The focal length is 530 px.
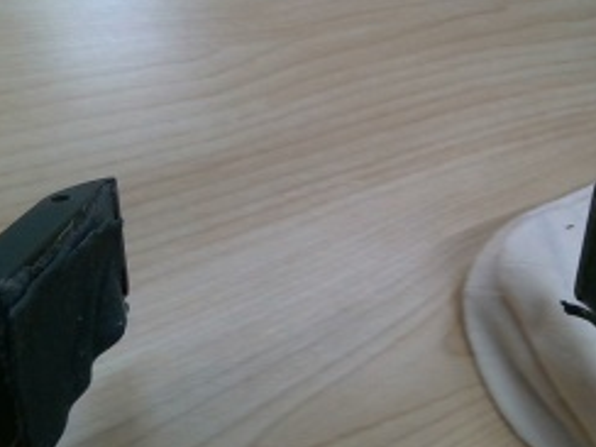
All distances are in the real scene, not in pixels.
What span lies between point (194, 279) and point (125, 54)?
9.1 cm

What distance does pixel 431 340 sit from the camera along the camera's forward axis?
0.478 feet

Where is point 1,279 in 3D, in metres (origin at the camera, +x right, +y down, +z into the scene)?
(-0.035, 0.007, 0.063)

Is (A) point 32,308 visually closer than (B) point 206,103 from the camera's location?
Yes

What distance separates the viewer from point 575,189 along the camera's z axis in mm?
194

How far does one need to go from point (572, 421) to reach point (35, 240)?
0.129 meters

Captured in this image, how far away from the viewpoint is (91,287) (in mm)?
82

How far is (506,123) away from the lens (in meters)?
0.208

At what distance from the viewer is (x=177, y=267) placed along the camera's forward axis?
141 mm

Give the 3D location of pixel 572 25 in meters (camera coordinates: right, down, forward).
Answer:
(0.141, -0.102, 0.267)

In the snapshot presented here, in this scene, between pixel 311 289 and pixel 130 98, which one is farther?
pixel 130 98

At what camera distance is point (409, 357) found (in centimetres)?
14.1

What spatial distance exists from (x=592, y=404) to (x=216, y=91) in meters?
0.143

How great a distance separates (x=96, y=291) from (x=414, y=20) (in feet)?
0.661

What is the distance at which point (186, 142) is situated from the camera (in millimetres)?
166

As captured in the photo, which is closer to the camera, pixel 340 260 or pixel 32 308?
pixel 32 308

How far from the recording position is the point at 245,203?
15.7 cm

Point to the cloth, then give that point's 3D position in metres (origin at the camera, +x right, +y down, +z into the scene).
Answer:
(523, 333), at (0.059, 0.029, 0.140)
